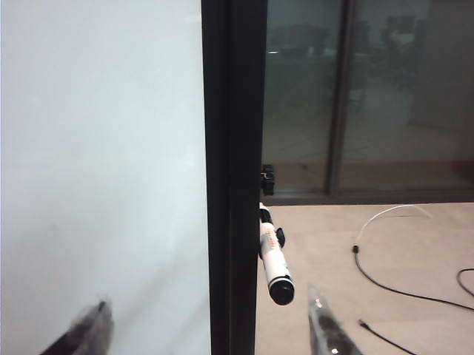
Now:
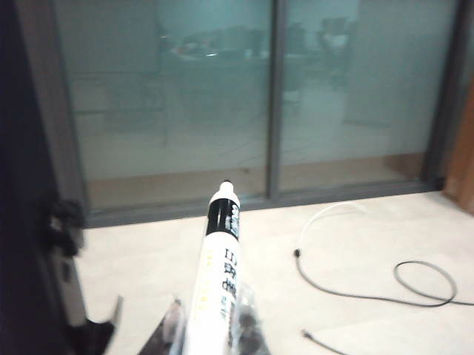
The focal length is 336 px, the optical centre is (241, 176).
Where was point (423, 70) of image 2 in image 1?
out of view
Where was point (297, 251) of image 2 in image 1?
[355, 247]
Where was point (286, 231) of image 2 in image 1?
[345, 229]
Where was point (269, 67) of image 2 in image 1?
[334, 67]
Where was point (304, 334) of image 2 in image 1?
[361, 323]
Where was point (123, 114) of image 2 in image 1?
hidden
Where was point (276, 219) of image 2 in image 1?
[334, 216]
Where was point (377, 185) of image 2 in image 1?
[442, 188]
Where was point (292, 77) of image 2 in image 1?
[357, 77]
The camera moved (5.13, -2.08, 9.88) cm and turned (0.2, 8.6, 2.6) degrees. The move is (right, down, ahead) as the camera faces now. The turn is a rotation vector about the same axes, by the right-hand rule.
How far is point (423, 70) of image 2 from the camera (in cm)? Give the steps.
Same point in image 1: out of view, so can't triangulate
Depth by eye ≈ 191.1 cm
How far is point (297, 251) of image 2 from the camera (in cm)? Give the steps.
Same point in image 1: (355, 247)
Lens distortion: small
Without the rotation = (355, 247) rotated by (-0.2, -8.6, -2.6) degrees = (304, 242)
Parallax in y = 242 − 251 = -9 px, too small to triangulate
Depth by eye ≈ 160.2 cm
